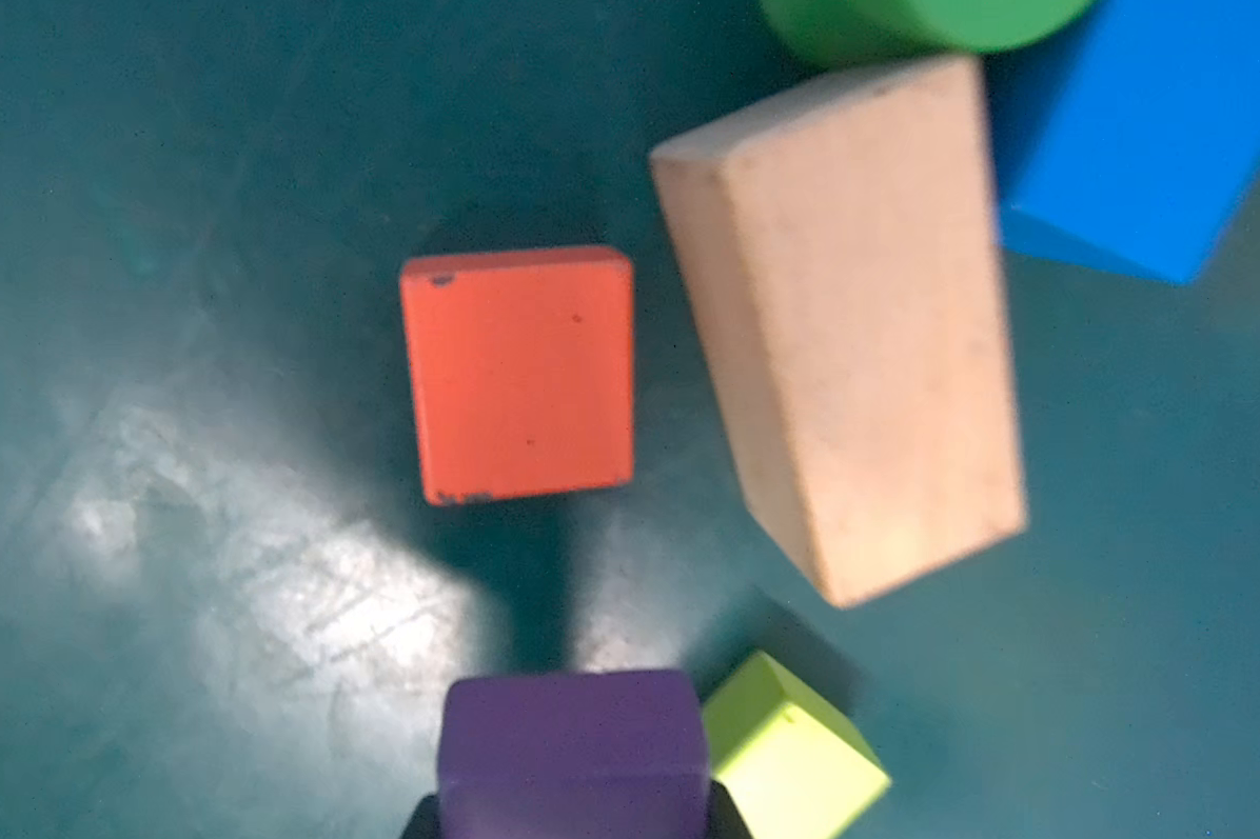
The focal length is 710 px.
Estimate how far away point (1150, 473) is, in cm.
13.4
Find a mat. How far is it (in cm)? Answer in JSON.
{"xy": [5, 267], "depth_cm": 9.5}
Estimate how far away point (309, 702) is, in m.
0.123
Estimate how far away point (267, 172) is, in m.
0.095
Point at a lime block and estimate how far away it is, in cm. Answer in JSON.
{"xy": [790, 767], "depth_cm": 12.4}
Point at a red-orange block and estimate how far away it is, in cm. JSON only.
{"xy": [516, 373], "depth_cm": 9.4}
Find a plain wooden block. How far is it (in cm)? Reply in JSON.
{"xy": [848, 331], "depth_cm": 8.4}
